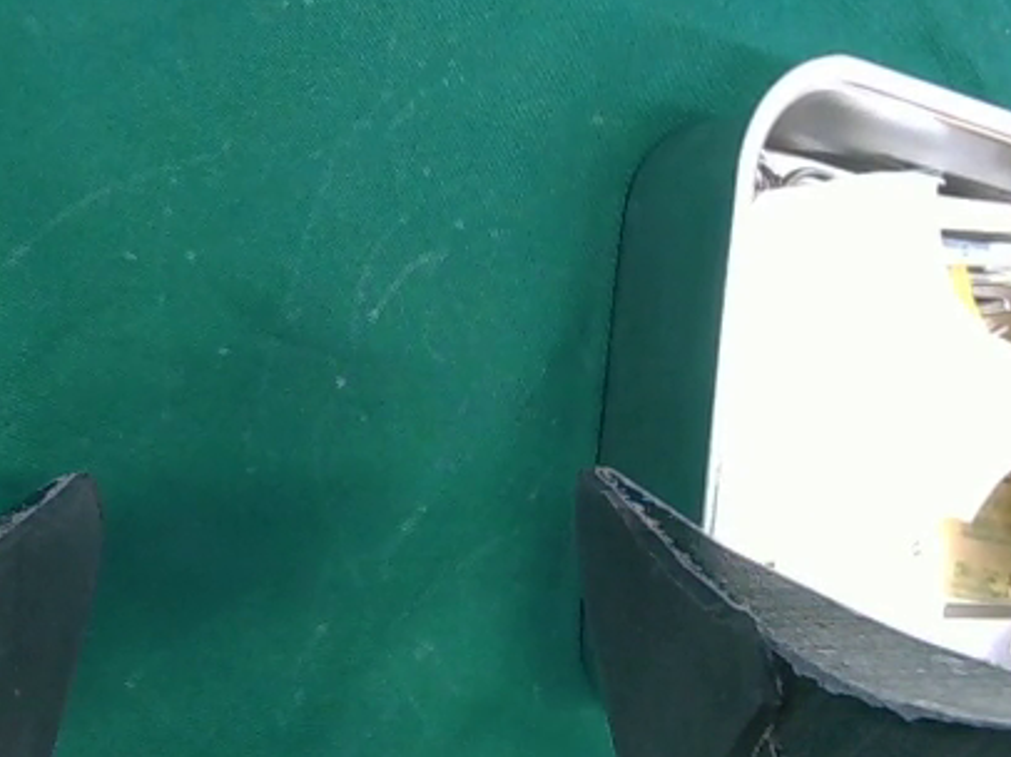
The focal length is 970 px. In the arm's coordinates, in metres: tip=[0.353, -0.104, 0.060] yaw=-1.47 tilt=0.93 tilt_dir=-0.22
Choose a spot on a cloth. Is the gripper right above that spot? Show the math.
Cloth: at (145, 105)
Where the gripper would land: (260, 457)
Error right in the image ≈ -0.023 m
Error up in the image ≈ 0.066 m
Image right, in the arm's axes = (cos(yaw), sin(yaw)) = (cos(-1.47), sin(-1.47)) = (0.101, -0.995)
Image up, in the arm's axes = (-sin(yaw), cos(yaw)) = (0.995, 0.101)
Move = error right × image right + error up × image up = -0.023 × (0.101, -0.995) + 0.066 × (0.995, 0.101) = (0.063, 0.030) m
New position = tip + move = (0.353, -0.104) + (0.063, 0.030) = (0.416, -0.074) m
Length of the move = √(0.063² + 0.030²) = 0.070 m
Lined up (within 0.02 m)? 0.070 ≥ 0.02, so no
